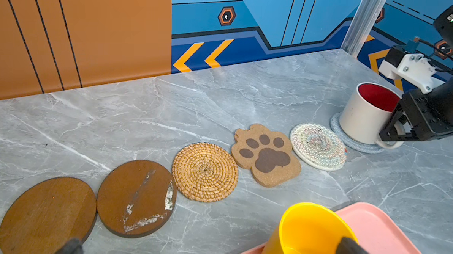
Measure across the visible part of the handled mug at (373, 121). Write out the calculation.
True size ≈ 11.2 cm
Opposite edges: (366, 143), (385, 87)
Apparent size = sqrt((385 - 366)^2 + (143 - 87)^2) = 59 px
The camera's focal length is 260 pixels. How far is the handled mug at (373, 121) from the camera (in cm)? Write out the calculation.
Distance from the camera = focal length * true size / apparent size = 260 * 11.2 / 59 = 49.4 cm
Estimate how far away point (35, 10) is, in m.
0.442
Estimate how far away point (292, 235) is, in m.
0.303
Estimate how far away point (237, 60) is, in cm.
69.7
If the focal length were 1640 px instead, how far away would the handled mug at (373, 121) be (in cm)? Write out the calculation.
Distance from the camera = focal length * true size / apparent size = 1640 * 11.2 / 59 = 311.3 cm
